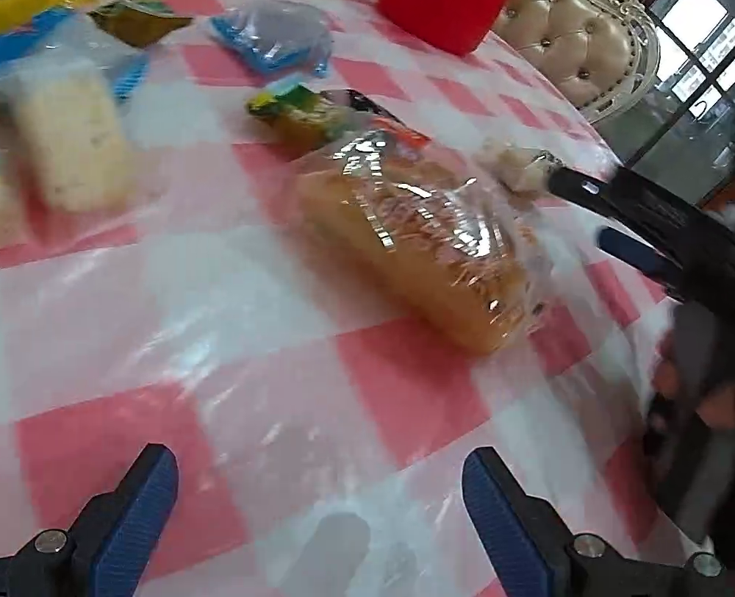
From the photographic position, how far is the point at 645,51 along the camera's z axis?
2.801 ft

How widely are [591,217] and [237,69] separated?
0.317 m

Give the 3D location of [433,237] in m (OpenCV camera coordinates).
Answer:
(0.025, -0.023, 0.169)

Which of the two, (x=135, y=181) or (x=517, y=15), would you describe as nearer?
(x=135, y=181)

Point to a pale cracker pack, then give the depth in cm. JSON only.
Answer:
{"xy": [76, 138], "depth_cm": 12.9}

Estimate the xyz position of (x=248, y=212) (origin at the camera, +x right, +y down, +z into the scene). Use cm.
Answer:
(-4.9, -3.6, 18.2)

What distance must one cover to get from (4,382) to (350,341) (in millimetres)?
121

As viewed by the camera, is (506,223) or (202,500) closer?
(202,500)

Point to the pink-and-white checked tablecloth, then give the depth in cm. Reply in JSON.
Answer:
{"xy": [251, 381], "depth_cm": 14.1}

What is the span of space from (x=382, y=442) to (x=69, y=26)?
22.7 cm

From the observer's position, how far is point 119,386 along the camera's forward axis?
11.8cm

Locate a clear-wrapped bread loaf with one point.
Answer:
(420, 249)

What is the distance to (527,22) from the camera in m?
0.962

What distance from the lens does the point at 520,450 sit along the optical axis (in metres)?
0.180

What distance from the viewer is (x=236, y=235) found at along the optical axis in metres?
0.172

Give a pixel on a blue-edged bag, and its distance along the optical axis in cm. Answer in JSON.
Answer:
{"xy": [273, 32], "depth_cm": 24.7}

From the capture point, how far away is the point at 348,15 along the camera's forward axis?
0.400 meters

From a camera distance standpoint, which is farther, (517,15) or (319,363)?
(517,15)

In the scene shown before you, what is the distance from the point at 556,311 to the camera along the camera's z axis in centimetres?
25.3

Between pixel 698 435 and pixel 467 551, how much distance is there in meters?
0.131

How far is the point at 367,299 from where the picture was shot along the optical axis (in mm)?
186
